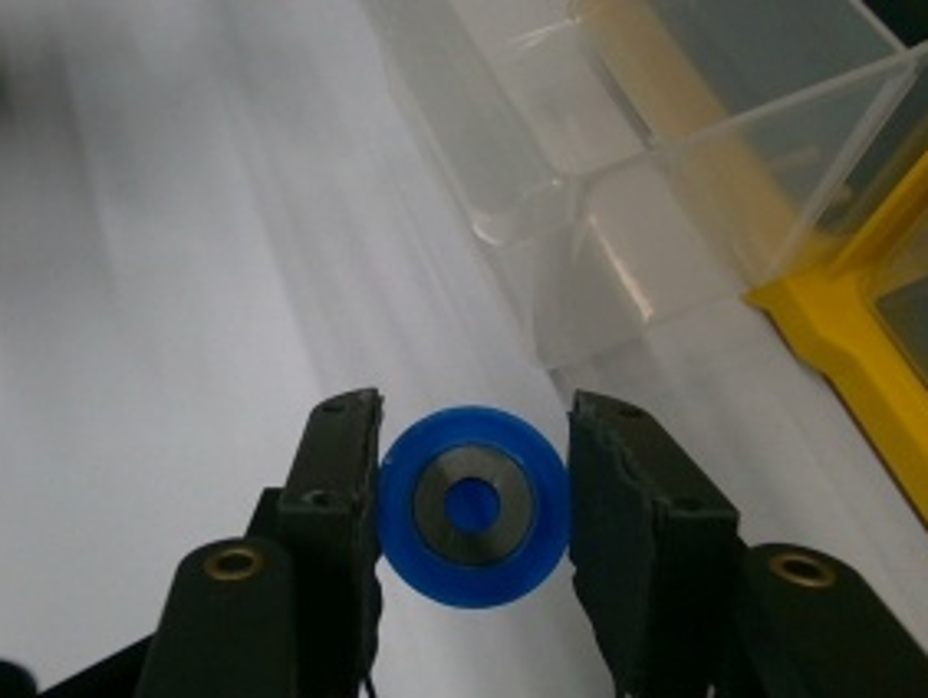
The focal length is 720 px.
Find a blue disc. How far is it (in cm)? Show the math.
Pixel: (475, 482)
Endpoints: (473, 406), (473, 607)
Size in the image = 607 − 406 = 201 px
Physical size ≈ 2.4 cm
Depth = focal length × physical size ÷ size in the image = 720 × 2.4 ÷ 201 = 8.6 cm
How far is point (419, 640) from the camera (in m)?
0.188
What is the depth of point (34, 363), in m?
0.230
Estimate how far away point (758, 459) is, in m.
0.200
